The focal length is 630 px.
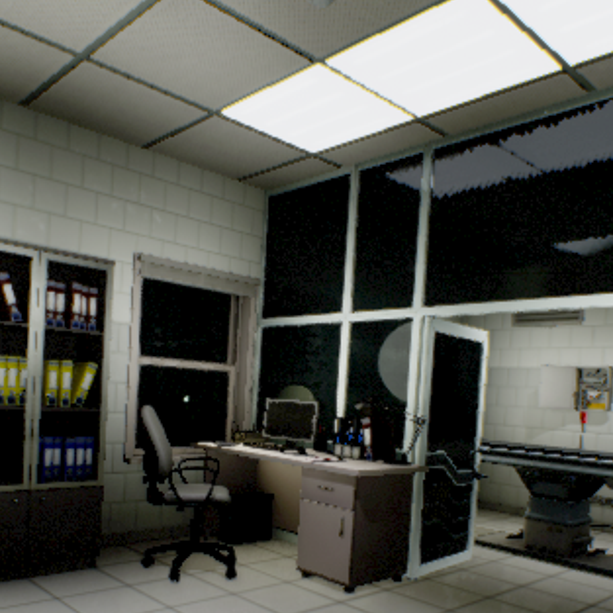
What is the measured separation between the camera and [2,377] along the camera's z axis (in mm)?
4019

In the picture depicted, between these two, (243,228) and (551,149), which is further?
(243,228)

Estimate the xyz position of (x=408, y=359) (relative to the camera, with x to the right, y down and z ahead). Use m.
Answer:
(0.77, 0.44, 4.91)

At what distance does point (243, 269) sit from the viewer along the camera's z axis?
6.10m

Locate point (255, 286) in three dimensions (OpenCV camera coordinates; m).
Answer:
(-0.51, -0.15, 6.16)

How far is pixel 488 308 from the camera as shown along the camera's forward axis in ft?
14.7

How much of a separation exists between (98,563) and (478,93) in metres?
4.12

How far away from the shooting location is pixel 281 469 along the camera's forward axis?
549 centimetres

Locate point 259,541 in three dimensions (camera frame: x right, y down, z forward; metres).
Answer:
(-0.43, 2.13, 5.37)

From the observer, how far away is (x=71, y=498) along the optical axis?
13.4 ft

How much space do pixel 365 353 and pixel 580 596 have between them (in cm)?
242

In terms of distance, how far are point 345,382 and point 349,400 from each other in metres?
0.15

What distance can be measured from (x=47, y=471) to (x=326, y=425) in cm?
234

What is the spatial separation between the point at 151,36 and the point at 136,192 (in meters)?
1.75

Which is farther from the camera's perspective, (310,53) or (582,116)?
(582,116)

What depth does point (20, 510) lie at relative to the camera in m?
3.83

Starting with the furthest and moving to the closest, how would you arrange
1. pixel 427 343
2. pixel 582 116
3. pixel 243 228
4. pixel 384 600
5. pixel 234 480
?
1. pixel 243 228
2. pixel 234 480
3. pixel 427 343
4. pixel 582 116
5. pixel 384 600

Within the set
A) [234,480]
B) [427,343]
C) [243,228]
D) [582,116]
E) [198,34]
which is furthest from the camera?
[243,228]

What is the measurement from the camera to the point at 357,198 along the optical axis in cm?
551

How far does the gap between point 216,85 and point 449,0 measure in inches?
60.4

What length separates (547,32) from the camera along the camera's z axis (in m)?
3.66

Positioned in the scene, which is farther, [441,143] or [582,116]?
[441,143]

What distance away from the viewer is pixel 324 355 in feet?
18.1
